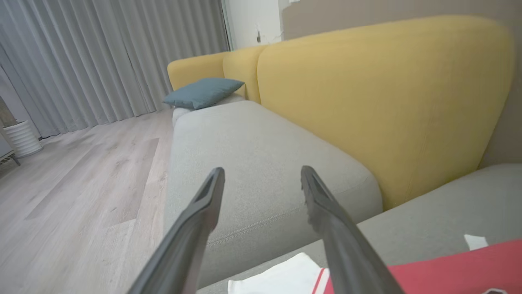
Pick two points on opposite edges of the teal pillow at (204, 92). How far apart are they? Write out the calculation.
Real size ≈ 49.7 cm
Endpoints: (174, 105), (235, 80)
Apparent size = √((235 − 174)² + (105 − 80)²) = 66 px
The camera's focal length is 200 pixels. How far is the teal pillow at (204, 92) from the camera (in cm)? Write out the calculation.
Depth = focal length × real size ÷ apparent size = 200 × 49.7 ÷ 66 = 150.6 cm
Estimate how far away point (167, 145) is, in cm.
179.0
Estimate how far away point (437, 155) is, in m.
0.455
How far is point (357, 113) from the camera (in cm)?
58.2
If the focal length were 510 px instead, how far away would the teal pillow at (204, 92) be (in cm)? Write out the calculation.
Depth = focal length × real size ÷ apparent size = 510 × 49.7 ÷ 66 = 384.0 cm
